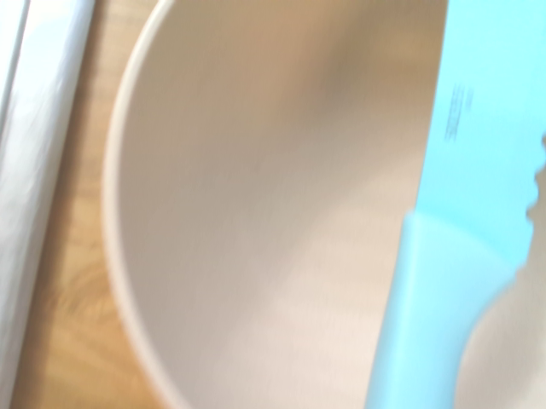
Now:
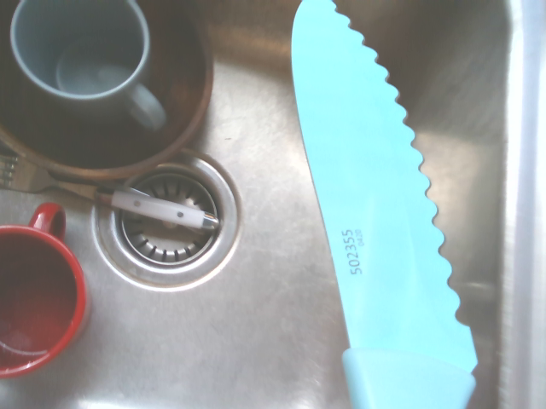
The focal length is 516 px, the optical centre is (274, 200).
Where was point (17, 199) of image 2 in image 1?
out of view
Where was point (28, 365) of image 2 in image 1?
out of view
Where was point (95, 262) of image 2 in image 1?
out of view
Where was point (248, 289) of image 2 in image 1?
out of view
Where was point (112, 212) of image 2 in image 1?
out of view
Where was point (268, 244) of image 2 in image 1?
out of view
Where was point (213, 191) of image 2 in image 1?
out of view
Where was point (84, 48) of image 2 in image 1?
out of view
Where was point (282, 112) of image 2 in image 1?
out of view
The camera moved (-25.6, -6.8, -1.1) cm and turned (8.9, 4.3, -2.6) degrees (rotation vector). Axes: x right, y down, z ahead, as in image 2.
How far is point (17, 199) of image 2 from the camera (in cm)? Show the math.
Same point in image 1: out of view, so can't triangulate
Estimated depth ≈ 40.9 cm
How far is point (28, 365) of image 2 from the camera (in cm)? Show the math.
Same point in image 1: out of view, so can't triangulate
Estimated depth ≈ 30.9 cm
